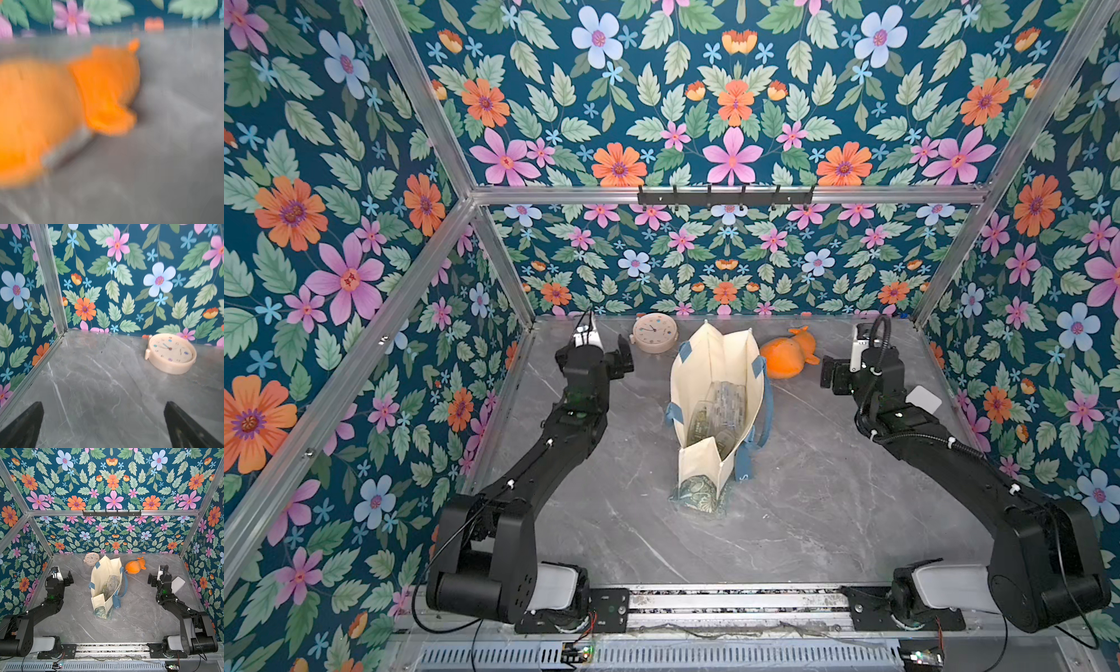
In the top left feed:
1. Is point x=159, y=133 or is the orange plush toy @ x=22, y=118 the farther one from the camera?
Point x=159, y=133
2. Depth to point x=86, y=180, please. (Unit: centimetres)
Roughly 27.5 centimetres
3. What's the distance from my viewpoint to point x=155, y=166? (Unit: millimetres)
Roughly 268 millimetres
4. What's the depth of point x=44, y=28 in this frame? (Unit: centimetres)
Roughly 45.6 centimetres
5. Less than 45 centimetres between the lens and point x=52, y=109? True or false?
True
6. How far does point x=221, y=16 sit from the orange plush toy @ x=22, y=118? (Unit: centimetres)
Roughly 31.6 centimetres
